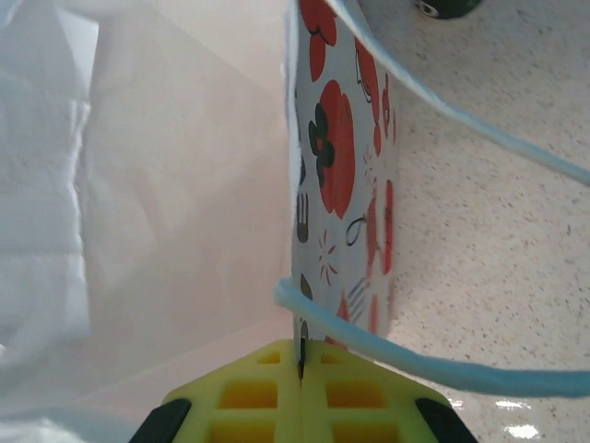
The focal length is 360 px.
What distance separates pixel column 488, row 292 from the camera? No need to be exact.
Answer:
31 cm.
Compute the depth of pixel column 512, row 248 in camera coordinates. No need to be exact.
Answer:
30 cm.
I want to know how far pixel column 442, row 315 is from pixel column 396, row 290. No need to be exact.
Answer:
4 cm.
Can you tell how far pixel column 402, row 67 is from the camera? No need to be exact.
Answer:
34 cm.
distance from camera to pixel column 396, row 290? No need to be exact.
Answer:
33 cm.
